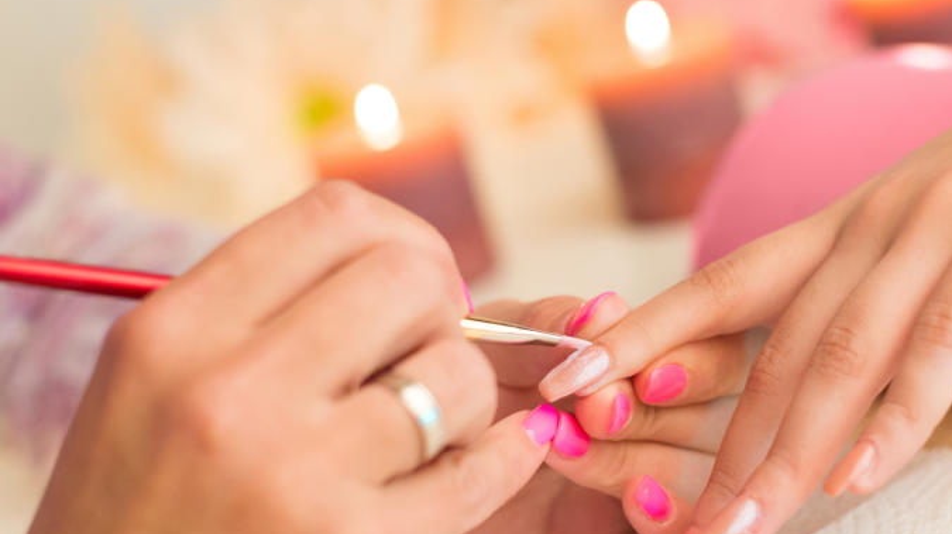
**Question:** Which one is closer to the lens, the silver ring at (x=419, y=410) or the lit candle at (x=664, y=109), in this image?
**Answer:** the silver ring

**Question:** Which one is closer to the lens, point (x=287, y=320) or the blurred flower at (x=248, y=92), in this image?
**Answer:** point (x=287, y=320)

**Question:** Which one is closer to the lens, point (x=33, y=307) or point (x=373, y=240), in this image?
**Answer:** point (x=373, y=240)

**Question:** What depth would a depth sensor at the camera report for point (x=444, y=465)?
**Answer:** 43.5 centimeters

**Question:** Determine the distance from the silver ring at (x=419, y=410) to the blurred flower at (x=248, y=92).
**Answer:** 42.7 centimeters

